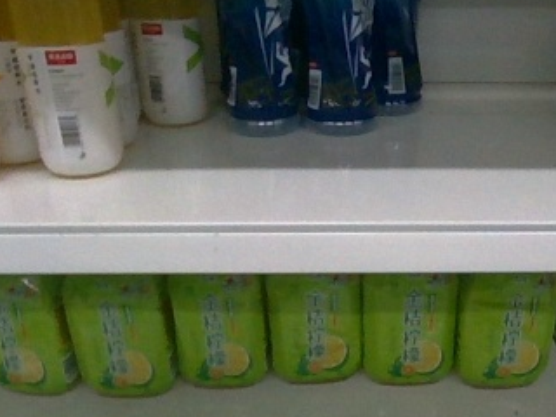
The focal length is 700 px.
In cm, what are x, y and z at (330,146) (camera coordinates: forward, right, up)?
(65.4, 5.0, 5.7)

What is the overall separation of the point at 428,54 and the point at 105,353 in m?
0.473

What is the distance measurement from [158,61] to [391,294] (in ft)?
1.035

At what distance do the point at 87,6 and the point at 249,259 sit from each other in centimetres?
23.2

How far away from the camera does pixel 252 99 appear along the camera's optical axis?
68.0 cm

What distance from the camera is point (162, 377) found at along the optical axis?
28.72 inches

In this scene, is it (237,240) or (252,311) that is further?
(252,311)

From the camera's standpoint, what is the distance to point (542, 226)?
482 millimetres

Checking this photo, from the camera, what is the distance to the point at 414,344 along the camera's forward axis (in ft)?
2.291

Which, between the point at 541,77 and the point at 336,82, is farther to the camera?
the point at 541,77

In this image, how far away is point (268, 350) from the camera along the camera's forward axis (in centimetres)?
74.6

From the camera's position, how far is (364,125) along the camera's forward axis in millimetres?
687

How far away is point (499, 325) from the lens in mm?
675

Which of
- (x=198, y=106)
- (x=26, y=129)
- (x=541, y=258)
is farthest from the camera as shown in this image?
(x=198, y=106)

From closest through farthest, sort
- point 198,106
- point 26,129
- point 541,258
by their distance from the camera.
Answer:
point 541,258 → point 26,129 → point 198,106

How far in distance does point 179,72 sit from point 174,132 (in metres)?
0.058

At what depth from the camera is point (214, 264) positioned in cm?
50.3

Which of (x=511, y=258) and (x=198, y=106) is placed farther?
(x=198, y=106)

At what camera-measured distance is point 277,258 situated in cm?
49.7

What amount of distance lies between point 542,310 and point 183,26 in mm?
446

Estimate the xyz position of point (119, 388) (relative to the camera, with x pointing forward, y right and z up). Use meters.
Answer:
(0.730, -0.165, -0.188)

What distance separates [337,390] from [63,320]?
11.43 inches

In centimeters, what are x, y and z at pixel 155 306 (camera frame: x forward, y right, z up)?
(69.9, -12.0, -9.8)
